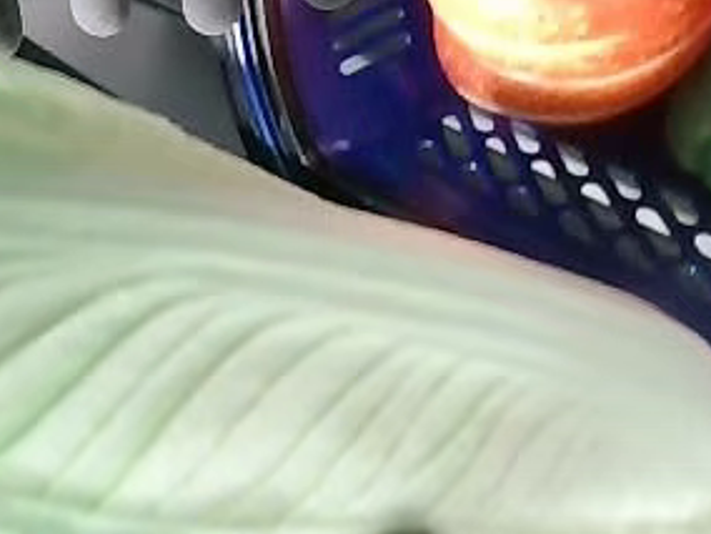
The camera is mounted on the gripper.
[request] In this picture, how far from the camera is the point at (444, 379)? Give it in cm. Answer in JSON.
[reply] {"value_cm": 14.0}
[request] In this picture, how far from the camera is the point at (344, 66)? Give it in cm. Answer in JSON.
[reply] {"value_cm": 45.1}
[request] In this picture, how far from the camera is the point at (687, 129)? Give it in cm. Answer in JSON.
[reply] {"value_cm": 45.2}
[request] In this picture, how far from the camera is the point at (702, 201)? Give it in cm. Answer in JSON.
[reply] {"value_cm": 47.2}
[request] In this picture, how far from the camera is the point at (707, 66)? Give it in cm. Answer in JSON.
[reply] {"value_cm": 43.8}
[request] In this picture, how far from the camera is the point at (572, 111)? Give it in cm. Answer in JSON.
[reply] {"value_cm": 41.9}
